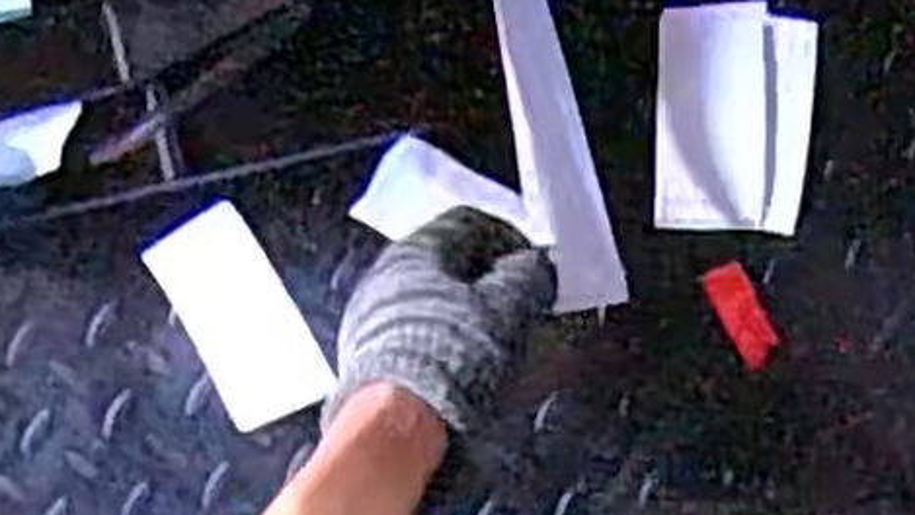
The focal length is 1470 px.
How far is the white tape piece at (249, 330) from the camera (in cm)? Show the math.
Edges: (185, 222), (292, 414)
True size ≈ 10.8 cm
Size in the image = √((292 - 185)² + (414 - 222)²) = 220 px
Depth = focal length × true size / size in the image = 1470 × 10.8 / 220 = 72.2 cm
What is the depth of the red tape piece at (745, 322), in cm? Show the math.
Edges: (713, 267), (767, 362)
True size ≈ 5.3 cm
Size in the image = √((767 - 713)² + (362 - 267)²) = 109 px
Depth = focal length × true size / size in the image = 1470 × 5.3 / 109 = 71.5 cm
